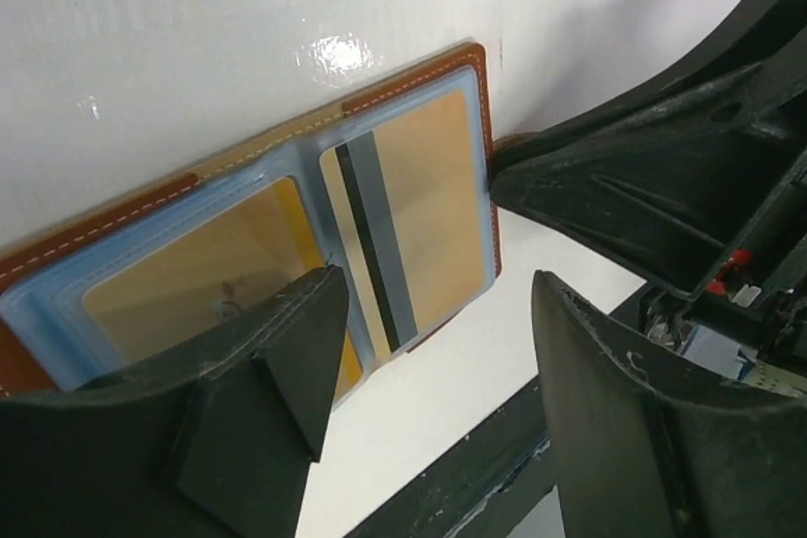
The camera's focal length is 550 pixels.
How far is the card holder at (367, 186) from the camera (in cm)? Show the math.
Actual span ≈ 14.7 cm
Opposite edges: (25, 389), (487, 179)
Span in the image = sqrt((487 - 25)^2 + (389 - 179)^2) = 507 px
Depth = focal length * actual span / span in the image = 550 * 14.7 / 507 = 15.9 cm
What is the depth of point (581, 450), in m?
0.085
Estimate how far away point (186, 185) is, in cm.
13.1
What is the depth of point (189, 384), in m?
0.069
